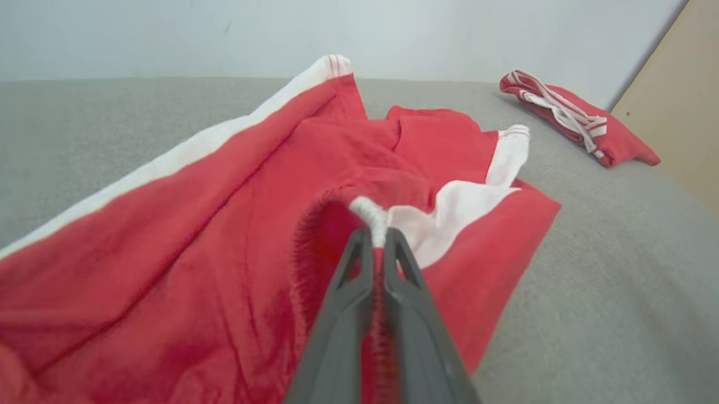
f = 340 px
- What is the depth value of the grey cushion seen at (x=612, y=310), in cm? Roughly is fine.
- around 21 cm
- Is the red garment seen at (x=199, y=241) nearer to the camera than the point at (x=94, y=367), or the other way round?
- the point at (x=94, y=367)
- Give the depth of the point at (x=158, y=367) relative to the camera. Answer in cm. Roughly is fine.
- around 12 cm
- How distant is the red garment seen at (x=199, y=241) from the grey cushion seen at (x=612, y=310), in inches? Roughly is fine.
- around 10 in
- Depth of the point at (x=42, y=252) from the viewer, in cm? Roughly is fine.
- around 13 cm
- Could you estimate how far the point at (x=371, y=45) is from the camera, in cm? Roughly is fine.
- around 58 cm
